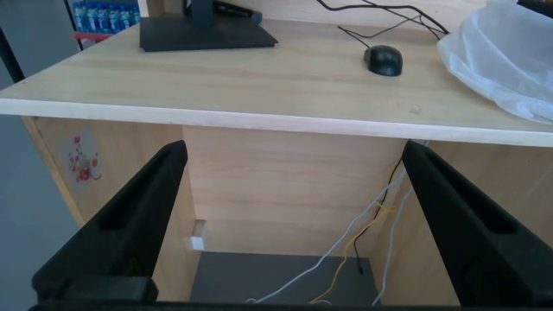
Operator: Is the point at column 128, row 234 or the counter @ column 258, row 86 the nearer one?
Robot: the point at column 128, row 234
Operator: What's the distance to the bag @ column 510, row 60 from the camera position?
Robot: about 34.9 centimetres
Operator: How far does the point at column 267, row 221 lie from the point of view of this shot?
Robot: about 114.1 centimetres
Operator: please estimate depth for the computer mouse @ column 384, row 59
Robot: about 43.4 centimetres
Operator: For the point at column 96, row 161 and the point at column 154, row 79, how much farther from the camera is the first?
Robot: about 10.3 centimetres
